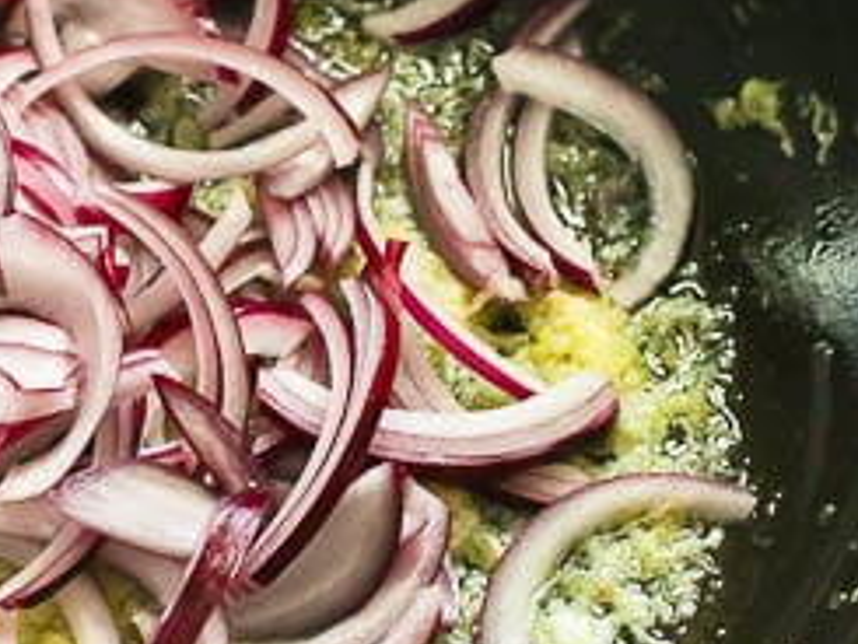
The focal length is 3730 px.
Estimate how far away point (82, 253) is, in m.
0.57
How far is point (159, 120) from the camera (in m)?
0.62
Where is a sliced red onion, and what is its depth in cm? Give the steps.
Position in the image: (460, 425)
Edges: (260, 400), (604, 425)
Apparent size = sqrt((604 - 260)^2 + (425 - 400)^2) = 345 px
Real size: about 5.2 cm
Distance from the camera = focal length * real size / apparent size = 3730 * 5.2 / 345 = 56.2 cm
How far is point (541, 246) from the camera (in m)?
0.59
